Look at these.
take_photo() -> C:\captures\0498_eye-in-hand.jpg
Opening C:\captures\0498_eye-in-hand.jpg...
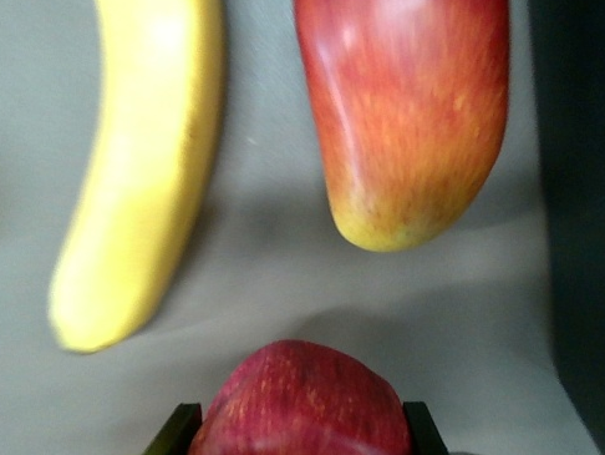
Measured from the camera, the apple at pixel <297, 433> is 12.4 cm away.
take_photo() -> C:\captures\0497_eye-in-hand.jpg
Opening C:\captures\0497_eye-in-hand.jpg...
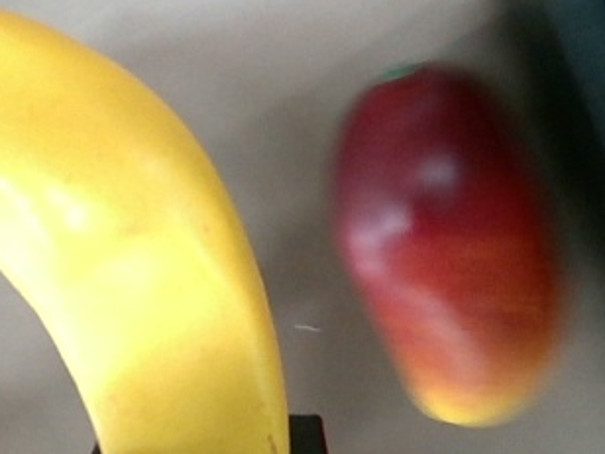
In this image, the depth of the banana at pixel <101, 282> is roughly 11.6 cm.
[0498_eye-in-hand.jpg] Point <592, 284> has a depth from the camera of 14.8 cm.
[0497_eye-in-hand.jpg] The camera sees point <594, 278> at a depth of 28.7 cm.
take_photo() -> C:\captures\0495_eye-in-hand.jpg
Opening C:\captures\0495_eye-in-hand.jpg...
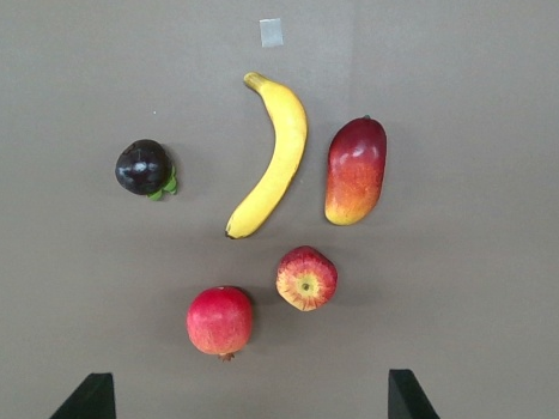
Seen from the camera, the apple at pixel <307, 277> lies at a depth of 51.1 cm.
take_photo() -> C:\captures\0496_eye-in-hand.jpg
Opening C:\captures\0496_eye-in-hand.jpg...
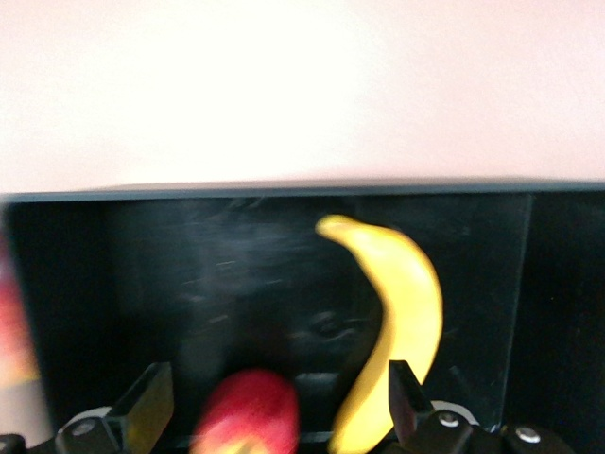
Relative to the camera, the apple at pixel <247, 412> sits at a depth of 24.7 cm.
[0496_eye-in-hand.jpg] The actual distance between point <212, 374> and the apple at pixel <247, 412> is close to 5.9 cm.
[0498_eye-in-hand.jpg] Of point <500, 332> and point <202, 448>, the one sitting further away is point <500, 332>.
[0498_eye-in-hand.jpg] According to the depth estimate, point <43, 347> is 21.9 cm from the camera.
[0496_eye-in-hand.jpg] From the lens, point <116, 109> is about 24.1 cm away.
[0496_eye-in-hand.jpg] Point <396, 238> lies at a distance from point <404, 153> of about 6.0 cm.
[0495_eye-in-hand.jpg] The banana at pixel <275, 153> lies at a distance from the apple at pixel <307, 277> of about 14.0 cm.
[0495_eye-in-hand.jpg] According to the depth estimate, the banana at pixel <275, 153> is 51.4 cm from the camera.
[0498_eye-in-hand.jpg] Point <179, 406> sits 15.5 cm from the camera.
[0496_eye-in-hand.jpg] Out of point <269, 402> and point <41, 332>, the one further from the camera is point <269, 402>.
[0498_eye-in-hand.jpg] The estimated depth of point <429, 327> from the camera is 20.0 cm.
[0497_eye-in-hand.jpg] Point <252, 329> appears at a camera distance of 12.3 cm.
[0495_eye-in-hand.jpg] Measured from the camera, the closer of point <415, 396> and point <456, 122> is point <415, 396>.
